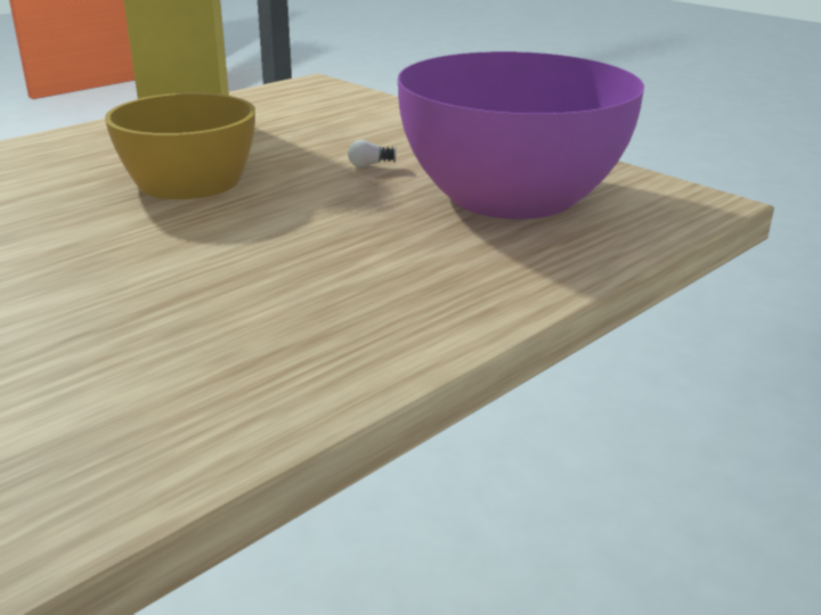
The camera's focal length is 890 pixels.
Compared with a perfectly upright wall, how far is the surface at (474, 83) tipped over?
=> 10 degrees
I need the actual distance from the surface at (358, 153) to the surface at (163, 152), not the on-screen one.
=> 16.2 centimeters
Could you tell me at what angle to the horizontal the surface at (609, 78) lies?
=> 88 degrees
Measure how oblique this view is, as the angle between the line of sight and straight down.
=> 61 degrees
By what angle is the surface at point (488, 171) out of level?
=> 68 degrees
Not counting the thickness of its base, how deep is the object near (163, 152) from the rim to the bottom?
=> 4.9 centimeters
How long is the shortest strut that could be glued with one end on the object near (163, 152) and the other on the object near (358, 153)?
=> 8.0 centimeters
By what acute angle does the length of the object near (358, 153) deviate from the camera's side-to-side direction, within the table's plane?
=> 2 degrees
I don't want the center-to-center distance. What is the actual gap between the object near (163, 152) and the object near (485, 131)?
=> 11.4 centimeters
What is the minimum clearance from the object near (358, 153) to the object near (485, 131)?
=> 3.6 centimeters
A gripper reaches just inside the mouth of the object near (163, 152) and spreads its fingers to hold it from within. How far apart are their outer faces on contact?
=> 10.6 centimeters
